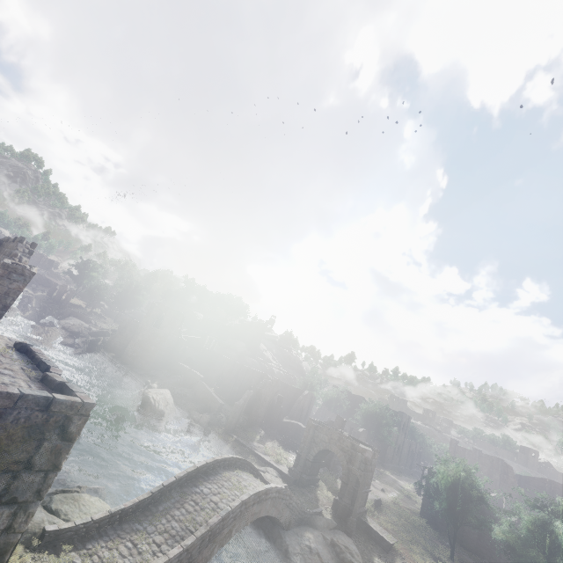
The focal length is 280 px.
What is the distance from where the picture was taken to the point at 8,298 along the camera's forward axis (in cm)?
1341

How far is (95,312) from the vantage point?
242ft

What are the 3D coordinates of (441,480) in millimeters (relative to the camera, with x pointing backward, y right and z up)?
(-28047, 15908, -19852)

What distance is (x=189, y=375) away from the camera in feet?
153

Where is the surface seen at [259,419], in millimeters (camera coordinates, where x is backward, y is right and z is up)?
(-41500, -3307, -20296)

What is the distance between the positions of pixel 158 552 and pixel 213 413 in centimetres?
2758

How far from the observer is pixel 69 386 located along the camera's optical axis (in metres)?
7.34

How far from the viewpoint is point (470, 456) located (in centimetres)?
6262

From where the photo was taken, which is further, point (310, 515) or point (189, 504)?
point (310, 515)

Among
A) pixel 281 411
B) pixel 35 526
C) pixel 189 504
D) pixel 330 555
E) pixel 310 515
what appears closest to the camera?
pixel 35 526

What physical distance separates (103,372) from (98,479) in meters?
27.2

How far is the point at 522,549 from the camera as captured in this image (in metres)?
21.8

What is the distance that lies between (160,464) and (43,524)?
1558cm

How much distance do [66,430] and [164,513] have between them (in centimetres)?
1218

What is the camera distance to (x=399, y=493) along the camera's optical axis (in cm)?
4472

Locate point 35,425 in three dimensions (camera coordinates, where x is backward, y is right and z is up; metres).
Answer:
(-6.04, -5.27, -3.09)

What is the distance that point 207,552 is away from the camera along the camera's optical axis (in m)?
13.8

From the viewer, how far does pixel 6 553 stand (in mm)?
5938

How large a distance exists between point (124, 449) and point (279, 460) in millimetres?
16558

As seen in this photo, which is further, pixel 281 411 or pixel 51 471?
pixel 281 411

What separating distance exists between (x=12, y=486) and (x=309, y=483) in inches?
1211

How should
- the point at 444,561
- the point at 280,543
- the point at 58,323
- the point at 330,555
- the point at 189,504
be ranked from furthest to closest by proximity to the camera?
the point at 58,323 > the point at 444,561 > the point at 330,555 > the point at 280,543 > the point at 189,504
